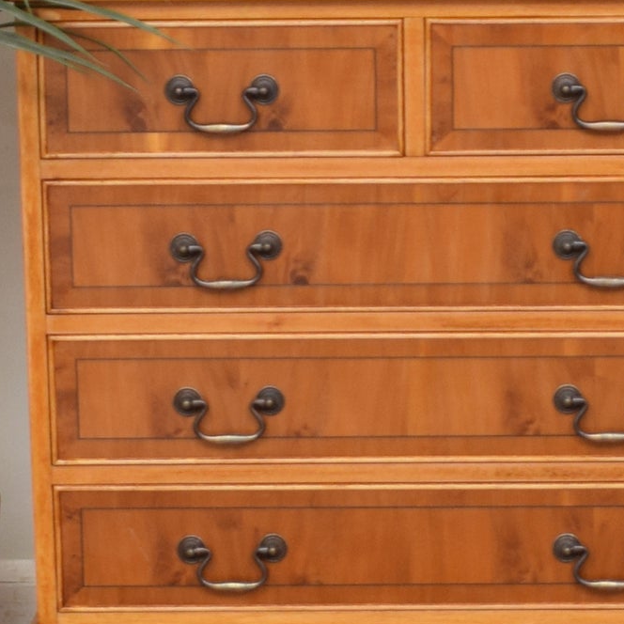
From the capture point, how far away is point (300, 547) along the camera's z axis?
2.27 m

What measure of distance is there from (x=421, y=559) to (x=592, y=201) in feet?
1.65

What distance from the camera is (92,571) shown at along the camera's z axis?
2296 millimetres

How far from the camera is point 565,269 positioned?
2177 millimetres

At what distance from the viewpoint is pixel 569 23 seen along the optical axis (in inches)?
83.2

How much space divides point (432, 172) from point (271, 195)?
20 cm

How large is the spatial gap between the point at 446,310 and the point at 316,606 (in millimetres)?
419

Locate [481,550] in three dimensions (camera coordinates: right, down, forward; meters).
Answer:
(0.21, 0.30, 2.25)

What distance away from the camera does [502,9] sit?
211 centimetres

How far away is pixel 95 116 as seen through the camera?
2.17m

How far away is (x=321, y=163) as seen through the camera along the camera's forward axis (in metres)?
2.17

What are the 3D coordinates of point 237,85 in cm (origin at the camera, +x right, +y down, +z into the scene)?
(-9, -28, 216)

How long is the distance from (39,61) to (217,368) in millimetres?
435

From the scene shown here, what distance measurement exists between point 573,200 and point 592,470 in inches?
13.4

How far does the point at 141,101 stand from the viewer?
217cm

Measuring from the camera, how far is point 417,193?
7.10ft

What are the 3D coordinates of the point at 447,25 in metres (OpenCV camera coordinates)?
(0.16, -0.34, 2.12)

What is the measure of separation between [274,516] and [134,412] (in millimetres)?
220
